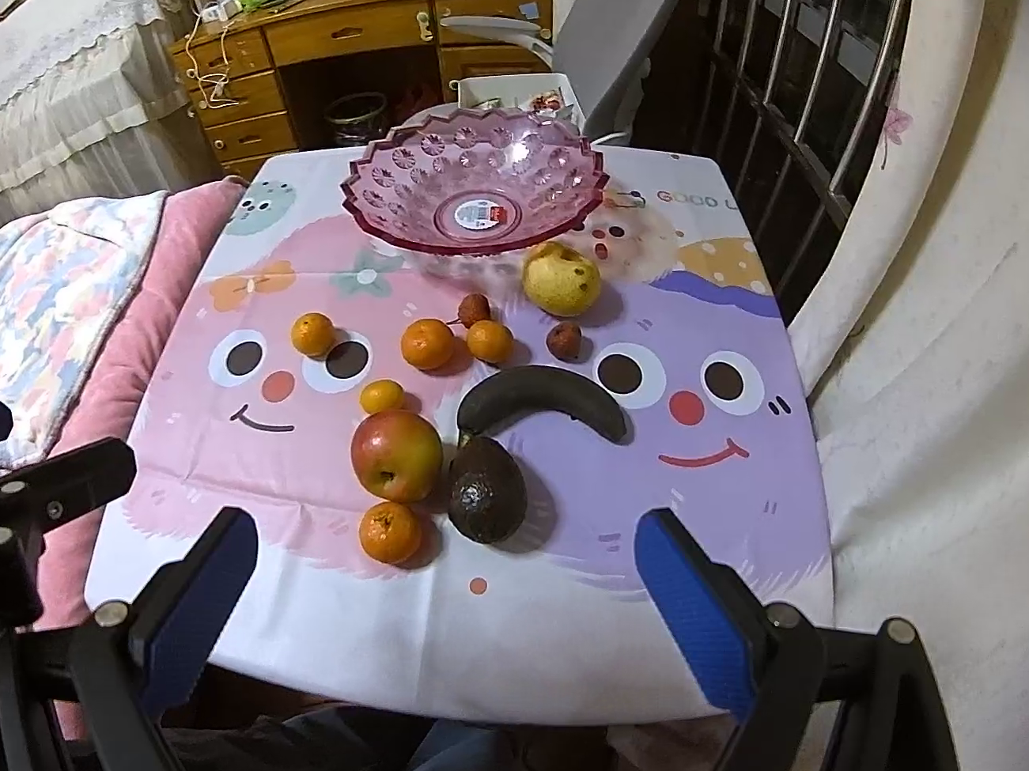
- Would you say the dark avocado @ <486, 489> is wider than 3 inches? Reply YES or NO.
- NO
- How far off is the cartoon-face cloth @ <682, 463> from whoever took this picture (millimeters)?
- Seen from the camera, the cartoon-face cloth @ <682, 463> lies at a depth of 351 millimeters.
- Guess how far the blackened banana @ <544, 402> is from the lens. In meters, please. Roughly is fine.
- The range from the camera to the blackened banana @ <544, 402> is 0.38 meters.
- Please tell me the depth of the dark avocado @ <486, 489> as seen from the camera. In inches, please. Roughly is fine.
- The distance from the camera to the dark avocado @ <486, 489> is 12 inches.
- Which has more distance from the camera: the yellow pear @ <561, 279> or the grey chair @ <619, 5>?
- Of the grey chair @ <619, 5> and the yellow pear @ <561, 279>, the more distant from the viewpoint is the grey chair.
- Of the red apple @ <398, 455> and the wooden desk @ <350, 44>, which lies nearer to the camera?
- In this photo, of the red apple @ <398, 455> and the wooden desk @ <350, 44>, the one closer to the camera is the red apple.
